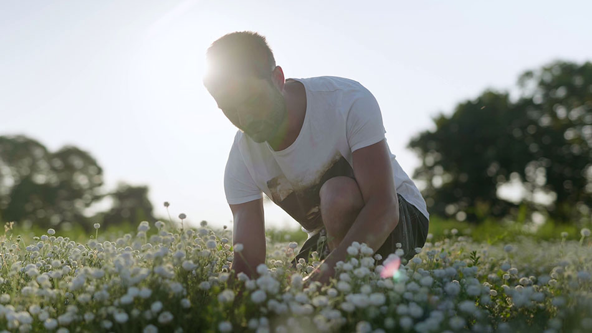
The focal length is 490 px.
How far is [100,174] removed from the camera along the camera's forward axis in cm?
3231

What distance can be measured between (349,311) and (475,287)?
27.7 inches

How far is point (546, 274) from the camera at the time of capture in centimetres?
589

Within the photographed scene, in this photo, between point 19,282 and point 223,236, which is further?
point 223,236

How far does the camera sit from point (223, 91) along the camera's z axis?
3309 mm

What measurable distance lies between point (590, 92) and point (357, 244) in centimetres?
3352

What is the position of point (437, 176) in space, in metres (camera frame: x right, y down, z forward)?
(10.68, 0.77, 36.66)

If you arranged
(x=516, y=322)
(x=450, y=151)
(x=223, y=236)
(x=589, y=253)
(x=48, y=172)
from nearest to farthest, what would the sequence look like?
(x=516, y=322) < (x=589, y=253) < (x=223, y=236) < (x=48, y=172) < (x=450, y=151)

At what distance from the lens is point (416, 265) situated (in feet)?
11.7

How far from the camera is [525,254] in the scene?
688 cm

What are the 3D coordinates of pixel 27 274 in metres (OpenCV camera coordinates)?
(-1.92, 0.77, 3.47)

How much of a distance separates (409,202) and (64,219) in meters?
29.7

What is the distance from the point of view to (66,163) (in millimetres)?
31500

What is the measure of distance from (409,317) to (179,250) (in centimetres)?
137

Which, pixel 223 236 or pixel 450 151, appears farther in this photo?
pixel 450 151

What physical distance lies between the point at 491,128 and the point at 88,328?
35329 millimetres

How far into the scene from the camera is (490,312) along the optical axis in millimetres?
3219

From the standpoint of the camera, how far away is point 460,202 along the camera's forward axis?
3447 centimetres

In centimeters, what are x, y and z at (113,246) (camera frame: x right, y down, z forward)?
(-135, 59, 360)

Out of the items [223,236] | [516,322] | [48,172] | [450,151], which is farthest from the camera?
[450,151]

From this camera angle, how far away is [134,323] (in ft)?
7.53

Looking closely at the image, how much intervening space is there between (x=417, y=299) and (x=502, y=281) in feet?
8.32

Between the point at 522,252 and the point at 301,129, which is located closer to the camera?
the point at 301,129
